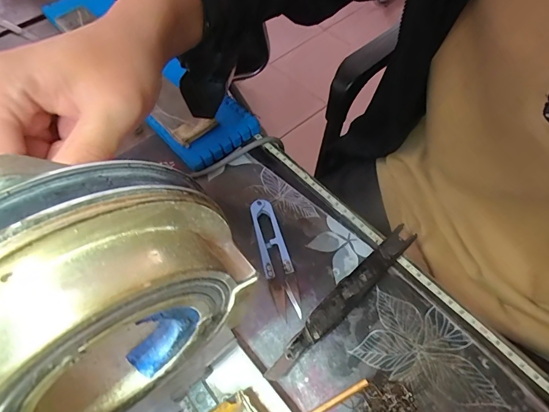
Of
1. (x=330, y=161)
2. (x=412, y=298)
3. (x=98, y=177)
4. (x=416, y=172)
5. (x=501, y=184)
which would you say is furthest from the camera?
(x=330, y=161)

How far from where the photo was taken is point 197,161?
0.359m

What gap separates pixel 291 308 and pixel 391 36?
1.254ft

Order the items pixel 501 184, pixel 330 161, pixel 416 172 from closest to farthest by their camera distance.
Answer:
1. pixel 501 184
2. pixel 416 172
3. pixel 330 161

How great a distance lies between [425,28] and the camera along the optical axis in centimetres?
30.4

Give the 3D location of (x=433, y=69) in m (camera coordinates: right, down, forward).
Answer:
(0.144, -0.124, 0.345)

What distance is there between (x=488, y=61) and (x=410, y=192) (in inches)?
7.38

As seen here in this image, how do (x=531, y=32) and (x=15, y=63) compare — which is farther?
(x=531, y=32)

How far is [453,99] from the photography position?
34.2 centimetres

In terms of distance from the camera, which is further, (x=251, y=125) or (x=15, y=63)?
(x=251, y=125)

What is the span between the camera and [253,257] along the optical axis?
316mm

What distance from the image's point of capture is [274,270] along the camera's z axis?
0.305m

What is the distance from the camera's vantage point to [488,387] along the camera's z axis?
0.853 feet

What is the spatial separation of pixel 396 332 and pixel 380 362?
2.6 centimetres

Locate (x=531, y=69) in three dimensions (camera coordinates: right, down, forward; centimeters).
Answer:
(17.6, -9.3, 26.0)

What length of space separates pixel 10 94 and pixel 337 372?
0.250 meters

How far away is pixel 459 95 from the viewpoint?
0.334 metres

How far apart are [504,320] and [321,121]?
38.33 inches

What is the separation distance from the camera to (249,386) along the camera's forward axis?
245 mm

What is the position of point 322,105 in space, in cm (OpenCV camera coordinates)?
(16.8, -35.0, 132.0)

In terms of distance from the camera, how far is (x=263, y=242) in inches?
12.65

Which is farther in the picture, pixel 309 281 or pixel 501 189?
pixel 501 189

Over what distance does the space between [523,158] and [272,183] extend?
210 mm
